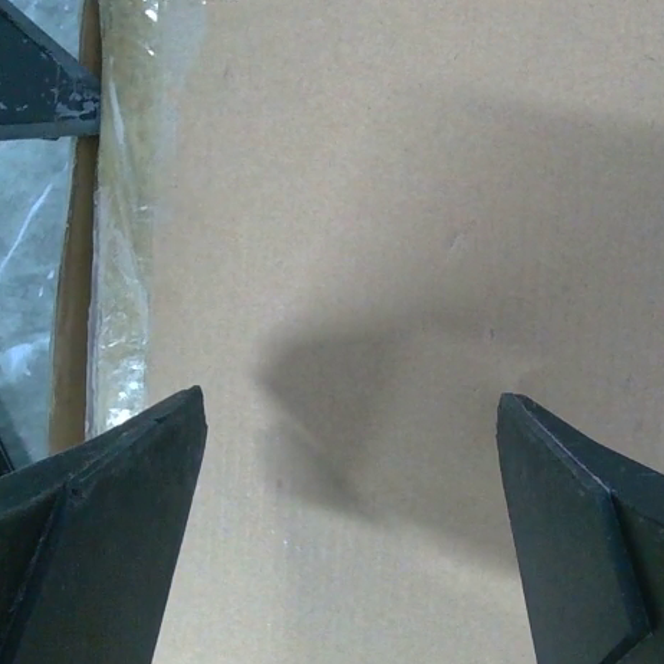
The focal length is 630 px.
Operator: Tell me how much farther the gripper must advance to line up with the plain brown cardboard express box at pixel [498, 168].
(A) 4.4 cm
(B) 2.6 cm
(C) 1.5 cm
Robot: (A)
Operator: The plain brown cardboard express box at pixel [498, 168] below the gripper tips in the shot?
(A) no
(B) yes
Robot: (A)
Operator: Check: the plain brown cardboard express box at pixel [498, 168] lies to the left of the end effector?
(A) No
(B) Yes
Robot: (A)
